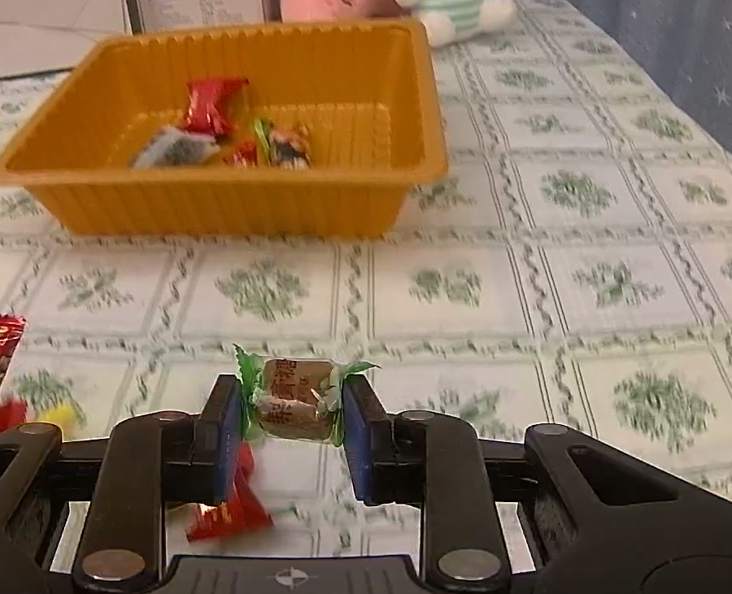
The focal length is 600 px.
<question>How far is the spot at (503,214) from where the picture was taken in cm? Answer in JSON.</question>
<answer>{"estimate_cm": 37.0}</answer>
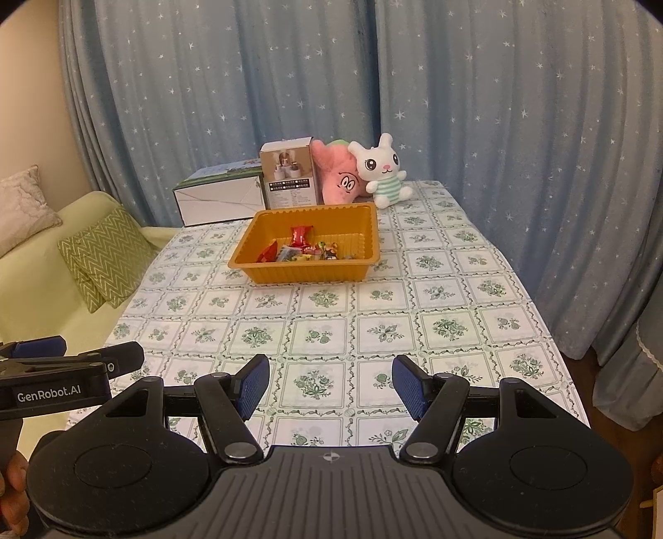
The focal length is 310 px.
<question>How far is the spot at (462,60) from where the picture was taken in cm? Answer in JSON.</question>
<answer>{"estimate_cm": 68.3}</answer>
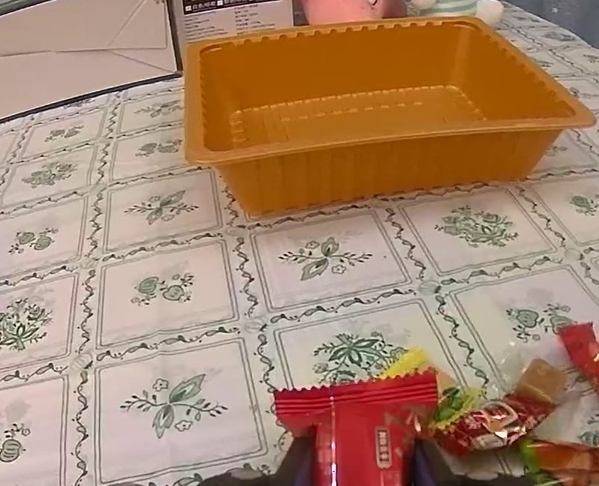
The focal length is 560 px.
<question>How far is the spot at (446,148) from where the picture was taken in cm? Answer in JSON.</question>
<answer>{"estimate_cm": 34.6}</answer>
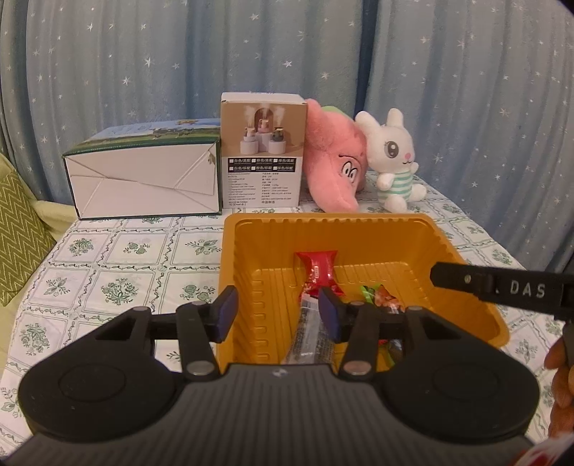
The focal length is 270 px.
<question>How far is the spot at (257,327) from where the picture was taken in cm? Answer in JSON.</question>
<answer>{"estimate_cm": 25.4}</answer>
